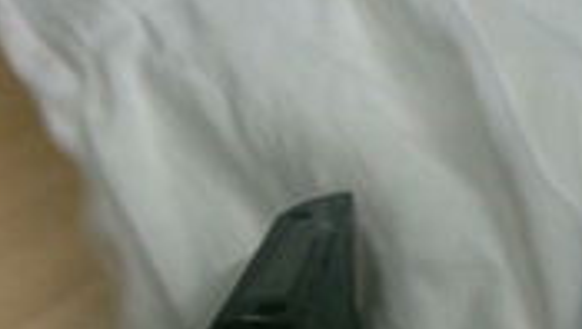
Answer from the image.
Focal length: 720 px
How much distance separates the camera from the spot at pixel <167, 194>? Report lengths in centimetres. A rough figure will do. 15 cm.
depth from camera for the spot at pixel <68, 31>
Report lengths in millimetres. 178 mm.
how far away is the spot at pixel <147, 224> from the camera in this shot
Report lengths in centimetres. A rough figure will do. 15 cm.
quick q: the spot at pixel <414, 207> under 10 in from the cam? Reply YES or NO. YES.
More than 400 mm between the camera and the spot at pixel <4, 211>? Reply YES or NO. NO.
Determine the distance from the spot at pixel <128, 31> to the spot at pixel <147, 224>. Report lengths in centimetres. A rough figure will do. 5 cm.
